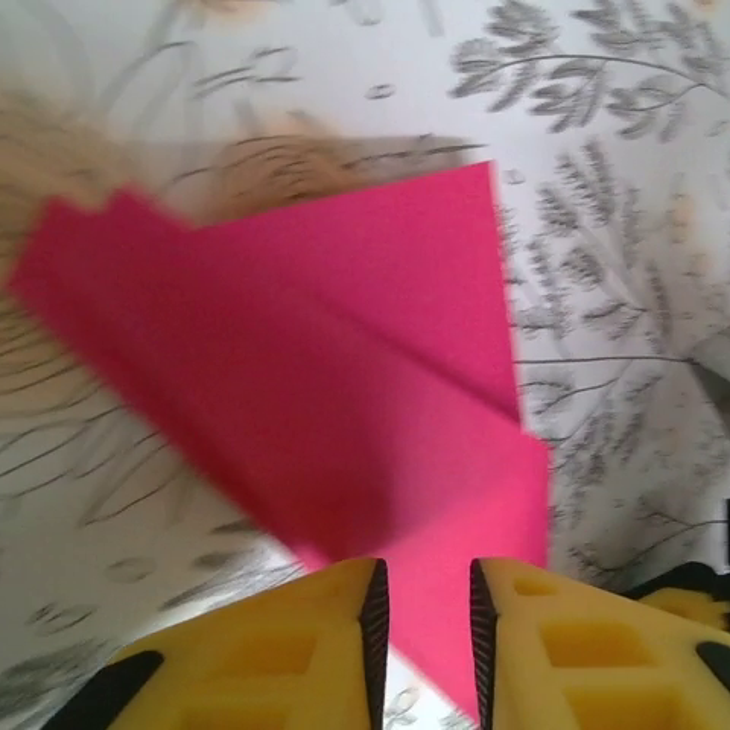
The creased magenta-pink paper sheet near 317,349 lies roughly 4.2 centimeters from the fingertips.
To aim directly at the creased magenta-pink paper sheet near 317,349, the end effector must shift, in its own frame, up.
